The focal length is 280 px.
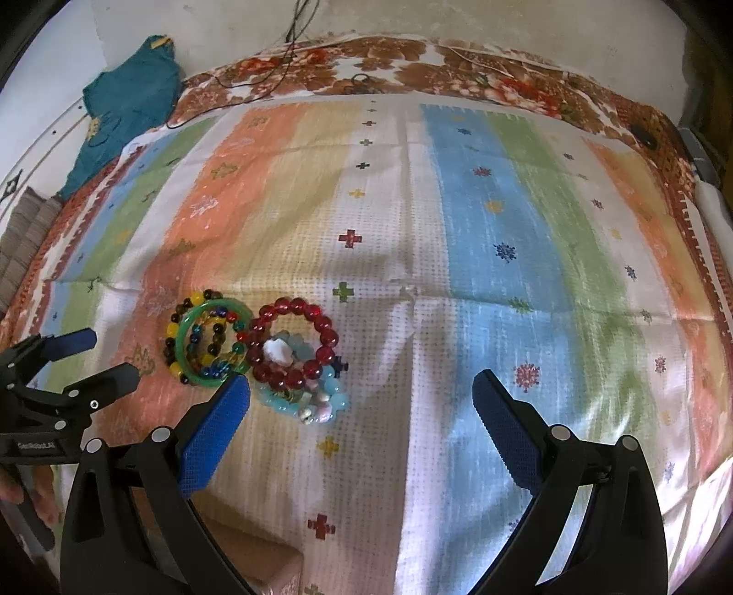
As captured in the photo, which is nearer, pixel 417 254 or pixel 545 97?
pixel 417 254

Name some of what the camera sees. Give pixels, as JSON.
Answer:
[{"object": "red bracelet", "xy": [293, 343]}, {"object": "light blue bracelet", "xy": [304, 403]}, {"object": "green bangle", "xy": [181, 338]}]

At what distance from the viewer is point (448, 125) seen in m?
0.35

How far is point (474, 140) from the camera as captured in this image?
0.33m

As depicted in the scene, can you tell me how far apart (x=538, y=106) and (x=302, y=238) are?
58.0 cm

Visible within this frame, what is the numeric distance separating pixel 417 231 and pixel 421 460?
0.611ft

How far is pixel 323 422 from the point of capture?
17.5cm

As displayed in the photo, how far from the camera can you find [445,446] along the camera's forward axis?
0.16 metres

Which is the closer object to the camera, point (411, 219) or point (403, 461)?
point (403, 461)

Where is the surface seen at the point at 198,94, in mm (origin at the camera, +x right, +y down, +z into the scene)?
(-451, -554, 504)

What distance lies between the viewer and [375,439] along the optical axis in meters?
0.17

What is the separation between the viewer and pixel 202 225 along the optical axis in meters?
0.27

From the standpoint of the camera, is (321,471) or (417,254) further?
(417,254)

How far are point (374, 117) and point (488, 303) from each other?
0.34 meters

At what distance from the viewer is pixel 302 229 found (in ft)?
0.83

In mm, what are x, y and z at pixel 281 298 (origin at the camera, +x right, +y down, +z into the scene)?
(-65, -1, 213)

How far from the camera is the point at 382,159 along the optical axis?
0.997ft

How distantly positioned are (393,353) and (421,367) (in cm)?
2.2
